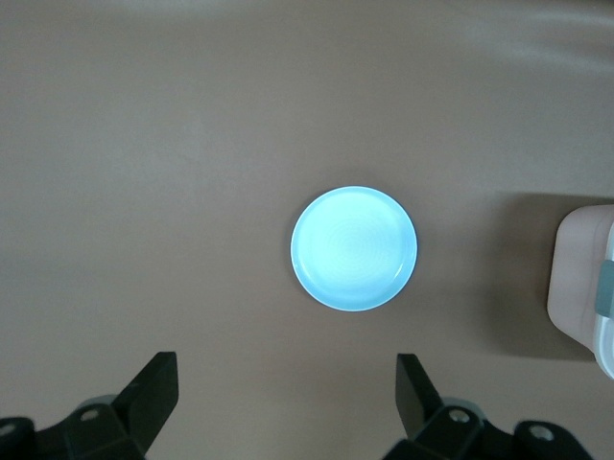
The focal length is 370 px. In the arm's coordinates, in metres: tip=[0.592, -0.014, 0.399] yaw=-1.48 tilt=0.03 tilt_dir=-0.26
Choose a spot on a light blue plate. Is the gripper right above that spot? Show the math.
Light blue plate: pixel (355, 241)
Where the gripper would land: (301, 259)
Error right in the picture ≈ 0.081 m
Error up in the picture ≈ 0.024 m
Picture right, in the arm's axes = (cos(yaw), sin(yaw)) = (cos(-1.48), sin(-1.48)) = (0.091, -0.996)
Picture up, in the arm's axes = (-sin(yaw), cos(yaw)) = (0.996, 0.091)
Move = error right · picture right + error up · picture up = 0.081 · (0.091, -0.996) + 0.024 · (0.996, 0.091) = (0.031, -0.078) m
Target = tip + move = (0.592, -0.014) + (0.031, -0.078) = (0.623, -0.092) m
Distance to move = √(0.031² + (-0.078)²) = 0.084 m
Lined up (within 0.02 m)? 0.084 ≥ 0.02, so no
